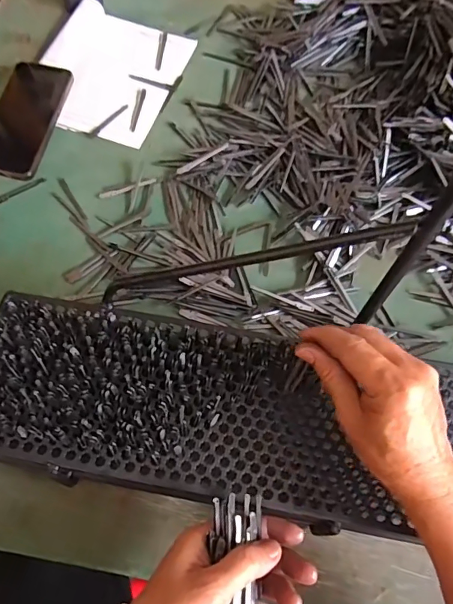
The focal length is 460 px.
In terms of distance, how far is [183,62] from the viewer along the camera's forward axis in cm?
65.8

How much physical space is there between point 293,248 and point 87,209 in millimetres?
318

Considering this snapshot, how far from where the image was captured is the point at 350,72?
652 millimetres

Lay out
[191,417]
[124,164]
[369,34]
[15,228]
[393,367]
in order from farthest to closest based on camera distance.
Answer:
[369,34], [124,164], [15,228], [191,417], [393,367]

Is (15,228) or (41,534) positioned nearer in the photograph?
(41,534)

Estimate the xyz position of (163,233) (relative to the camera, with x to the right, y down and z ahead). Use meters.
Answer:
(-0.071, -0.073, 0.516)

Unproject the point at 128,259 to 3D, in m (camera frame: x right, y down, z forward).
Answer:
(-0.106, -0.044, 0.495)

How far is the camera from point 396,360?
288 millimetres

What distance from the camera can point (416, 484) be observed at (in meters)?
0.277

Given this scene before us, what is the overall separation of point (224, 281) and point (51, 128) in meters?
0.299

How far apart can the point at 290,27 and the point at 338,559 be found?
64.4 centimetres

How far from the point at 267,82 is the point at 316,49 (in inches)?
3.27

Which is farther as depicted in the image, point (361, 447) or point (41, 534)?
point (41, 534)

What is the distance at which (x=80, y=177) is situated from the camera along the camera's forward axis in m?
0.556

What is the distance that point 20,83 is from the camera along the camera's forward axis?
60.4cm

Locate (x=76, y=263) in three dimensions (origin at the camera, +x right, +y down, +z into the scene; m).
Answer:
(-0.163, -0.040, 0.494)

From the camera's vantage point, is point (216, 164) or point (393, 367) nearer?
point (393, 367)

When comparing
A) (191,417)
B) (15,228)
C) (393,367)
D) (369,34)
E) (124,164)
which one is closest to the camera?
(393,367)

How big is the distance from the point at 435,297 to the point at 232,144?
287 millimetres

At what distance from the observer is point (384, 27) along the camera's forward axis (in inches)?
25.43

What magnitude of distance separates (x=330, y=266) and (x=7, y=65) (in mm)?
504

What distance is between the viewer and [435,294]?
1.639 feet

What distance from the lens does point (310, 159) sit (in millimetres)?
566
